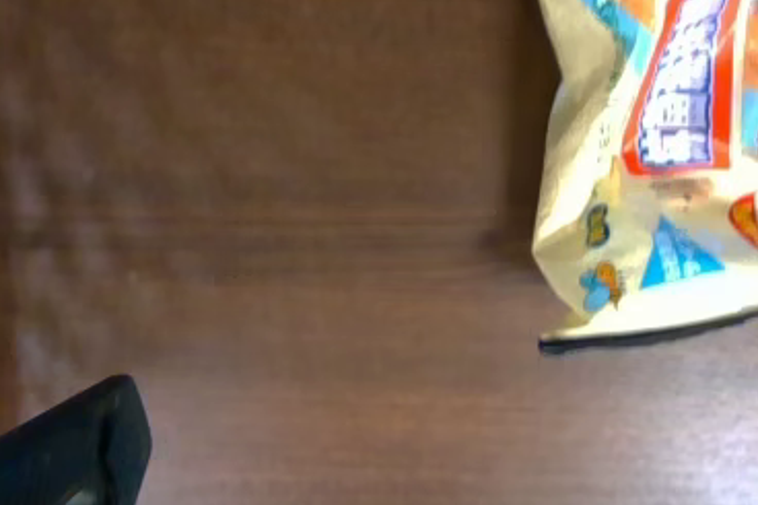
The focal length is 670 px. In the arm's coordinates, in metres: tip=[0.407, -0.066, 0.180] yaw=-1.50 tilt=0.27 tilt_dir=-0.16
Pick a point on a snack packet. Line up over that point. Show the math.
Snack packet: at (691, 236)
Spot straight below the gripper: (450, 165)
Gap right in the picture ≈ 0.090 m
Gap up in the picture ≈ -0.020 m
Picture right, in the arm's axes = (cos(yaw), sin(yaw)) = (cos(-1.50), sin(-1.50)) = (0.071, -0.997)
Picture up, in the arm's axes = (-sin(yaw), cos(yaw)) = (0.997, 0.071)
Move = gap right × picture right + gap up × picture up = 0.090 × (0.071, -0.997) + (-0.020) × (0.997, 0.071) = (-0.014, -0.091) m
New position = tip + move = (0.407, -0.066) + (-0.014, -0.091) = (0.393, -0.157) m
Distance to move = √((-0.014)² + (-0.091)²) = 0.092 m
Lined up before the move (within 0.02 m)? 0.092 ≥ 0.02, so no
